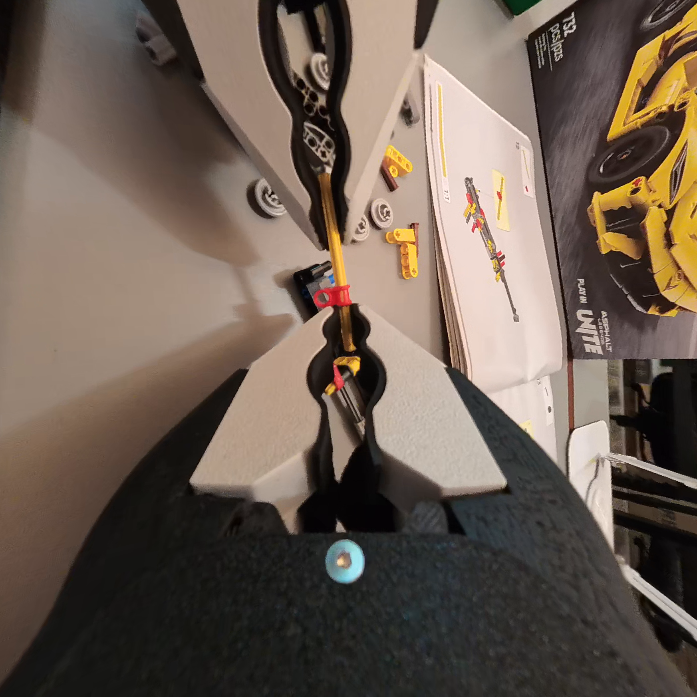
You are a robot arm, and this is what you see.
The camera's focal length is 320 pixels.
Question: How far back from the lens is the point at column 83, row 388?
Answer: Around 11.3 centimeters.

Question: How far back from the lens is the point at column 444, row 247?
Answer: Around 23.6 centimeters.

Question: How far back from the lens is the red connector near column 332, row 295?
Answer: Around 13.1 centimeters.

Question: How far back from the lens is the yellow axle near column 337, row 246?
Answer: Around 12.8 centimeters.

